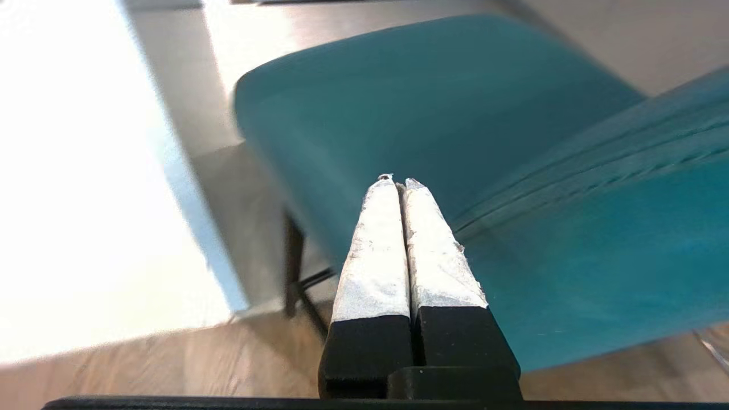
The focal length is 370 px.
Question: Estimate depth: point (82, 354). [mm]
Answer: Approx. 768 mm.

Question: Which is more close to camera, point (154, 361) or point (323, 22)?
Answer: Point (154, 361).

Question: Point (143, 382) is less than 2000 mm from camera, true? (yes/no)
Answer: Yes.

Question: What depth would a depth sensor at the camera report for point (251, 201)? [mm]
Answer: Approx. 1063 mm.

Question: Length of the straight line joining point (74, 378) and point (251, 201)? [mm]
Answer: Approx. 554 mm.

